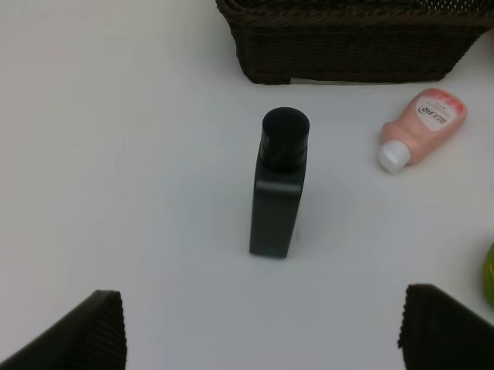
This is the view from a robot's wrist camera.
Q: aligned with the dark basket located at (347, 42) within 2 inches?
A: no
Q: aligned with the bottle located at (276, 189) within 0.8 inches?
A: no
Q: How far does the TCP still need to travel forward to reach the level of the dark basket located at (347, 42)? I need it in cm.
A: roughly 39.4 centimetres
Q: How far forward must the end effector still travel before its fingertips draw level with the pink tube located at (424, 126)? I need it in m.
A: roughly 0.348 metres
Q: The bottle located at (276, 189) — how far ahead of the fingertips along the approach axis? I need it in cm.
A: roughly 18.9 centimetres
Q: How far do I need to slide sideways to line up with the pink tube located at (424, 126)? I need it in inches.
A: right: 6.6 inches
